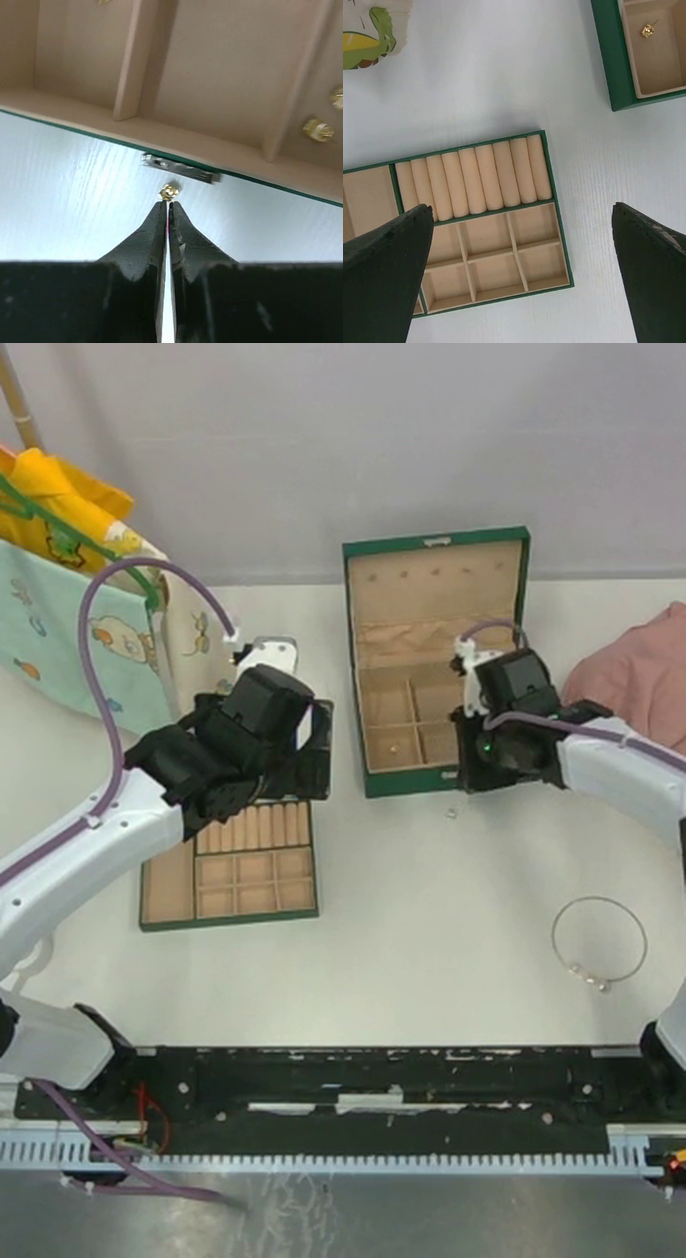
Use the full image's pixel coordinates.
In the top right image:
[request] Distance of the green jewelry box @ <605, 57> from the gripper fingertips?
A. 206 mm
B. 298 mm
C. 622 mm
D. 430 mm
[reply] A.
